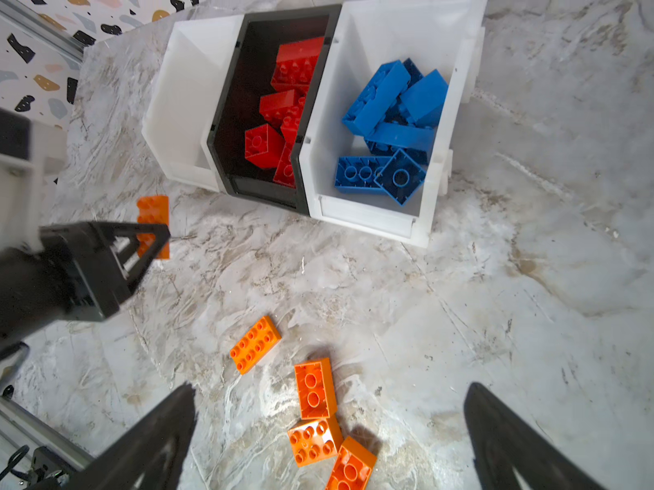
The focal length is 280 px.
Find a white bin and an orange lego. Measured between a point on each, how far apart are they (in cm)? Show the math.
White bin: pixel (432, 33), depth ≈ 23.6 cm
Orange lego: pixel (260, 337), depth ≈ 31.7 cm
Offset across the image ≈ 31.9 cm
Depth offset = 31.7 - 23.6 = 8.1 cm
Total distance = √(offset across the image² + depth offset²) = √(31.9² + 8.1²) = 32.9 cm
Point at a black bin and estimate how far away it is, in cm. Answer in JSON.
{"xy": [269, 29], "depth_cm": 29.8}
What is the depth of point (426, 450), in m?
0.244
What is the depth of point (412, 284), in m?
0.268
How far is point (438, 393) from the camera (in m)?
0.246
